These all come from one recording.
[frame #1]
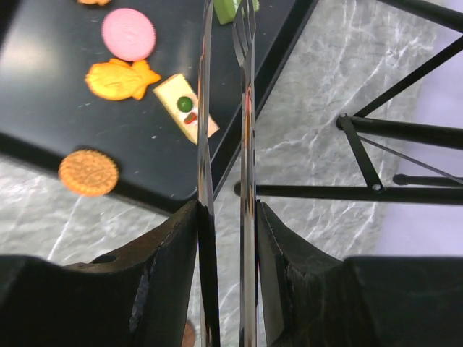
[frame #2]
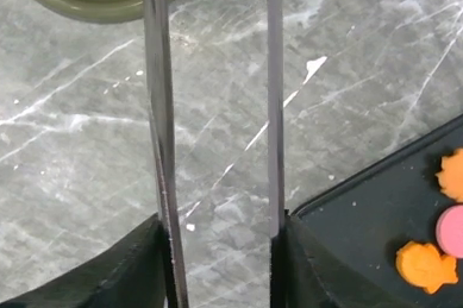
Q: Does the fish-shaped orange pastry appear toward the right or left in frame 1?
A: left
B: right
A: A: left
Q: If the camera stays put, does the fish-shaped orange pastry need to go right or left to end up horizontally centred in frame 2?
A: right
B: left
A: B: left
